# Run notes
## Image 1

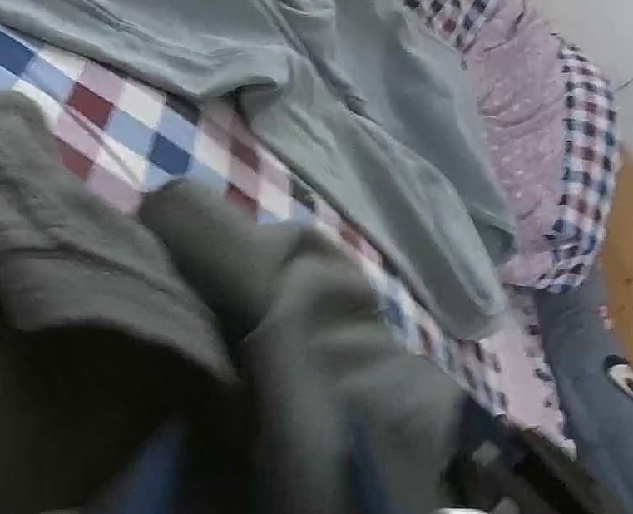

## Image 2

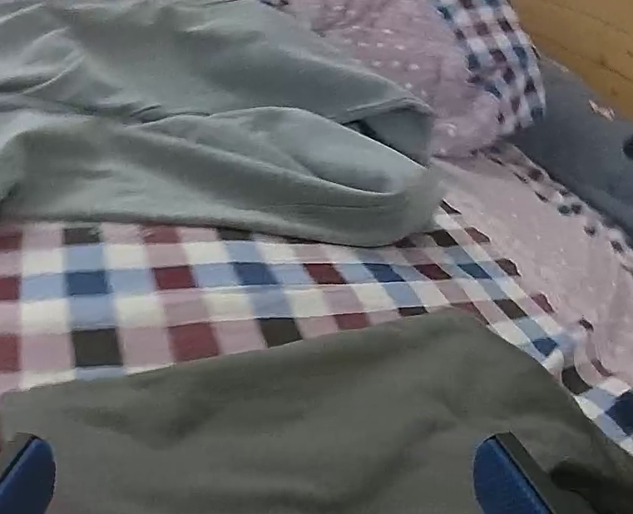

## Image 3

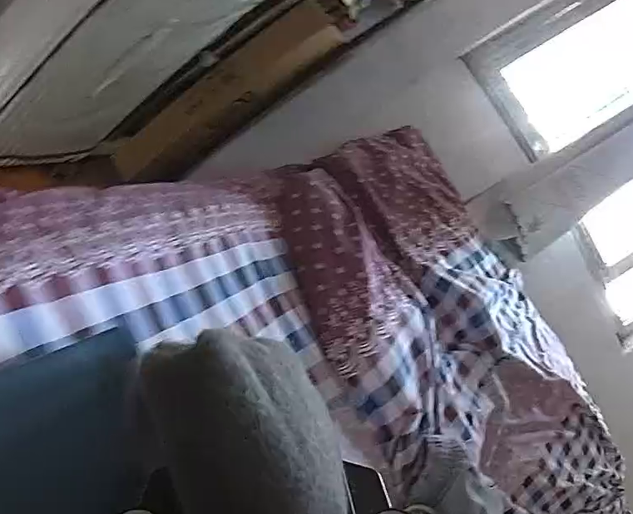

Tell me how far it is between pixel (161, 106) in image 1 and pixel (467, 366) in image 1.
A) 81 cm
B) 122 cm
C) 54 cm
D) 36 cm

D

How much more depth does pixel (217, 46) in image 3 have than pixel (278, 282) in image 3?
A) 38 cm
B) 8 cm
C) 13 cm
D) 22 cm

A

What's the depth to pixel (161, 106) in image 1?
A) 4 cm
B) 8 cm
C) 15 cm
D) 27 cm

D

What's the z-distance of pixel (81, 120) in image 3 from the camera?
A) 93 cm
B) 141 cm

A

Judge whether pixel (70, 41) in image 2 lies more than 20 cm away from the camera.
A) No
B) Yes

B

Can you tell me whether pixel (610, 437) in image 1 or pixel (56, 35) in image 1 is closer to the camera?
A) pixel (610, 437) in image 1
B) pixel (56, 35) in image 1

B

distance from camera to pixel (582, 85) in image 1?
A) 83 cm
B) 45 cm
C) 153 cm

A

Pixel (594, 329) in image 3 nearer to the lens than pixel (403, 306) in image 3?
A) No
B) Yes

A

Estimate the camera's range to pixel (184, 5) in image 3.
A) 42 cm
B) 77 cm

B

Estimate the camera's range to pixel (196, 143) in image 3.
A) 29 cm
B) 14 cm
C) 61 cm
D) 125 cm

D

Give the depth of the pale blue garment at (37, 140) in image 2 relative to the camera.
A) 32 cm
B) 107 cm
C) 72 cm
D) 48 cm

A

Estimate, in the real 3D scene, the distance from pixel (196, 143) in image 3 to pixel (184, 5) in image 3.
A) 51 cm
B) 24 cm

A

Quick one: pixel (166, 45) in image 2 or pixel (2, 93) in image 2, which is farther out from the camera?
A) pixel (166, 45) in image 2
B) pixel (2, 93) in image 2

A

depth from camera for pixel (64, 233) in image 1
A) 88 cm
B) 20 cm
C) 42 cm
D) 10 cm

D

